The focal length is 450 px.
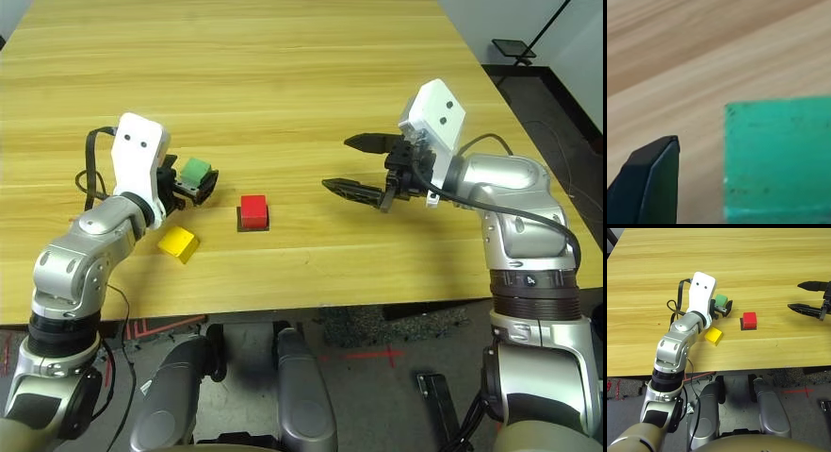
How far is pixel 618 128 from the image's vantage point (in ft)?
0.655

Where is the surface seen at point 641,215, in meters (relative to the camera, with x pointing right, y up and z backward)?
(-0.015, -0.020, -0.086)

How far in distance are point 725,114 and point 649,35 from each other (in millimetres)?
98

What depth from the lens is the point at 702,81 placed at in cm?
20.7

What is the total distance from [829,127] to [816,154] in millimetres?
11

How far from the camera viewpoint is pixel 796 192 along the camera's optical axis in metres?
0.128

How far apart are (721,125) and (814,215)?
7.5 centimetres

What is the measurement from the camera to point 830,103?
0.143m

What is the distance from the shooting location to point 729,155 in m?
0.139

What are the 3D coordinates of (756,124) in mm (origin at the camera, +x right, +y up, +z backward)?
(12, -4, -143)

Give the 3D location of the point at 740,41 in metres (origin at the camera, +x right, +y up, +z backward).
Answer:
(0.011, 0.035, -0.218)

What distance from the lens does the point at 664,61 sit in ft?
0.714

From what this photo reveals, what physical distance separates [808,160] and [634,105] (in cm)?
9.9

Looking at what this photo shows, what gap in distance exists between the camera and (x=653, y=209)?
0.094 meters

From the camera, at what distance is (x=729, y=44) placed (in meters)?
0.218

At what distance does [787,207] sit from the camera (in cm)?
12.6

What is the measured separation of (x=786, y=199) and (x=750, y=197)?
0.011m

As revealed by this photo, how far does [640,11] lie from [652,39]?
2.3 cm
